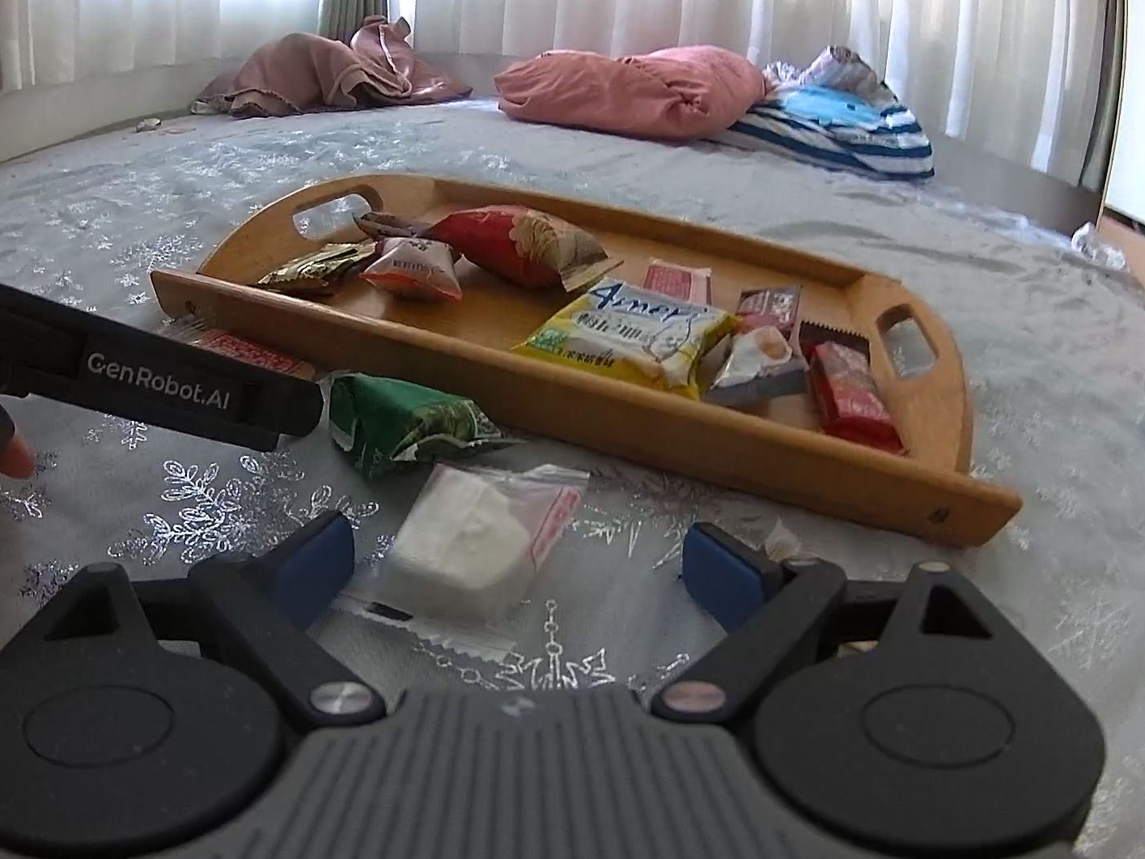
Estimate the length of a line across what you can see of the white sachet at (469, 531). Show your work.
Physical size ≈ 3.5 cm
Edges: (416, 499), (536, 571)
Size in the image = √((536 - 416)² + (571 - 499)²) = 140 px
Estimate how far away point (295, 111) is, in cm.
118.9
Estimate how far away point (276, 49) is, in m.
1.158
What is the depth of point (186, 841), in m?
0.034
